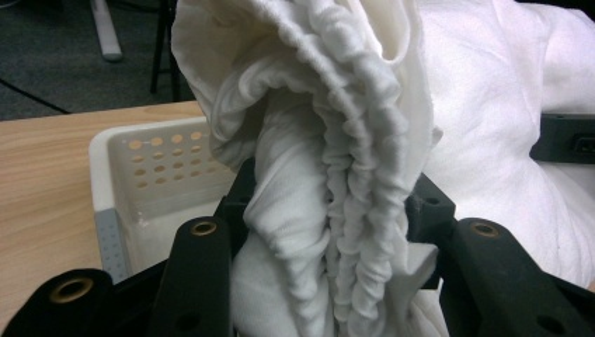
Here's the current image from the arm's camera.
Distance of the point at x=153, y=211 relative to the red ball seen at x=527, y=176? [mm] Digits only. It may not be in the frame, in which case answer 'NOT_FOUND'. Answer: NOT_FOUND
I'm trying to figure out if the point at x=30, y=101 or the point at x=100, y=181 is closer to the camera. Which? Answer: point at x=100, y=181
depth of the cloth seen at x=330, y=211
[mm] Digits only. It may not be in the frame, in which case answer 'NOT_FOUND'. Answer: 75
